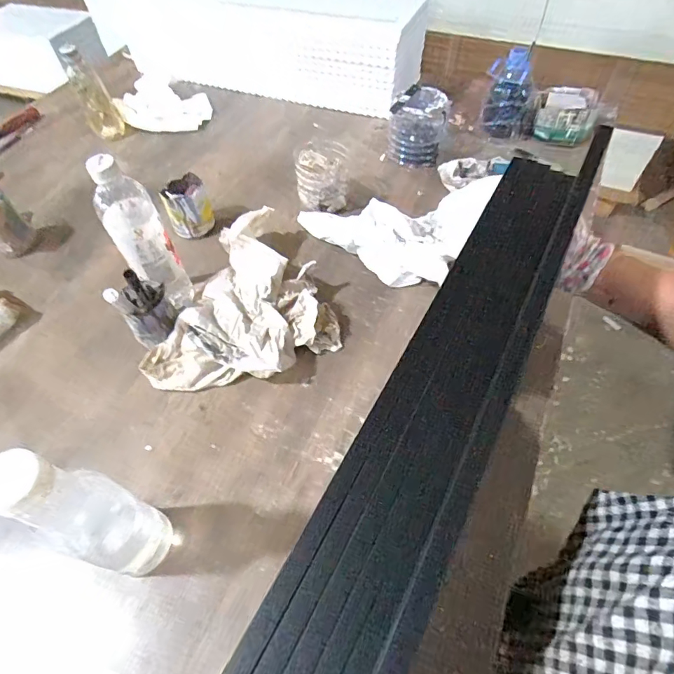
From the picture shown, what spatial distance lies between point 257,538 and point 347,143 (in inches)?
29.50

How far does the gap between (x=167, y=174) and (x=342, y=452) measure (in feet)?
2.123

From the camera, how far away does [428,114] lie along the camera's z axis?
75.7 centimetres

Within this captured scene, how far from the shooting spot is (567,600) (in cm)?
26.1

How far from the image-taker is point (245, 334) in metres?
0.554

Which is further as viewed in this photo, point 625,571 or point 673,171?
point 673,171

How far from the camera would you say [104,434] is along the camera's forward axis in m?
0.539

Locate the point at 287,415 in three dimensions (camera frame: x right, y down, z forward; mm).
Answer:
(-61, 96, 538)

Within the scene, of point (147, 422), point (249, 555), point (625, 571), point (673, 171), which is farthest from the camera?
point (673, 171)

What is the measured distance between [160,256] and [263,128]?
515mm

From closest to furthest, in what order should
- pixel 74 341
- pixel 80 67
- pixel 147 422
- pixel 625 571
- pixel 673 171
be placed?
pixel 625 571, pixel 147 422, pixel 74 341, pixel 80 67, pixel 673 171

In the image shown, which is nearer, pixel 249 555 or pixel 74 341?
pixel 249 555

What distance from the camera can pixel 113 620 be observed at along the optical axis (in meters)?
0.427

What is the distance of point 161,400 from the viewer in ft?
1.834

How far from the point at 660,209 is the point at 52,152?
2.399 metres

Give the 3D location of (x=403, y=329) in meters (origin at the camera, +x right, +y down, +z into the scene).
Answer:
(0.092, -0.010, 0.603)

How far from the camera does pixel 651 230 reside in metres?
2.063

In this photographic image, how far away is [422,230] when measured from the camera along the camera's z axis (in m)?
0.644

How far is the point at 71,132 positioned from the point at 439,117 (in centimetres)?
78.3

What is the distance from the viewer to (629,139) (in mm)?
2042

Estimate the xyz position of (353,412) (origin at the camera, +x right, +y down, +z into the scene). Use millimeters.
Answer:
(20, 92, 535)

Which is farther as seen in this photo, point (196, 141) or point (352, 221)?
point (196, 141)

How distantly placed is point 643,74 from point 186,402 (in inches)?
87.91
